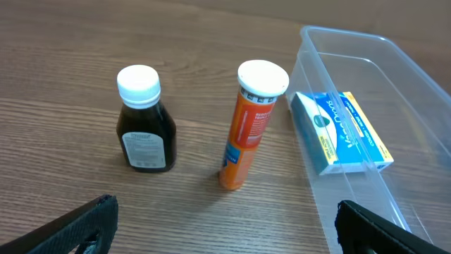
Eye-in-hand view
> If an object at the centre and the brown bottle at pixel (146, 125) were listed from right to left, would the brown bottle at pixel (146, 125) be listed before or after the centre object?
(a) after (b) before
(a) after
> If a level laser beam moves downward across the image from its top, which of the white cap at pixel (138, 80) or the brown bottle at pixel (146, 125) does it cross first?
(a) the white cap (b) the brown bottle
(a) the white cap
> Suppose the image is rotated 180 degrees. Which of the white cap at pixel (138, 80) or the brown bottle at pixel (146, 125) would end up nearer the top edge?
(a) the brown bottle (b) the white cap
(a) the brown bottle
